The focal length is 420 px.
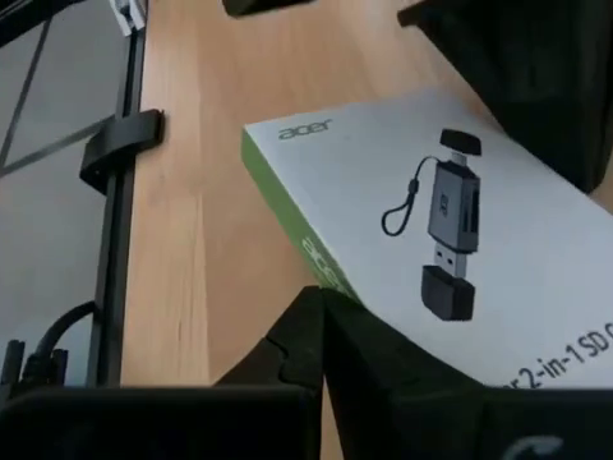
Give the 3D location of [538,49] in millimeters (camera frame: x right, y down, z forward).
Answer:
(62, -49, 115)

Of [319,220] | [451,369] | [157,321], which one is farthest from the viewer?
[157,321]

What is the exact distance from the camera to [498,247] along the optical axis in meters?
0.110

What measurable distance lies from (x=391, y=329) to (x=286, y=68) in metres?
0.165

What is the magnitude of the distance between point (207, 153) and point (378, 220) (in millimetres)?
110

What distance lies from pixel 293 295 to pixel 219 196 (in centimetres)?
6.0

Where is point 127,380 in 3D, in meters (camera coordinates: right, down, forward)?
(-0.066, 0.055, 0.146)

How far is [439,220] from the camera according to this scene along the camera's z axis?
0.366 feet

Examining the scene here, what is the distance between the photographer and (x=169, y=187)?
7.41 inches

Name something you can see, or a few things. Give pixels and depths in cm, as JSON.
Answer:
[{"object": "white box", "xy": [470, 243], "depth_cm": 10.9}]

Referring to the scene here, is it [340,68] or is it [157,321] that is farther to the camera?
[340,68]

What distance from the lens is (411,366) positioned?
64mm

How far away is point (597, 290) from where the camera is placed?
0.106m

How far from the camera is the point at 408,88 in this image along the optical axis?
7.06 inches

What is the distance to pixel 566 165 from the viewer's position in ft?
0.424

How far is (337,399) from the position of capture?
0.086m

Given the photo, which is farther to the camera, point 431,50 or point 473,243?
point 431,50
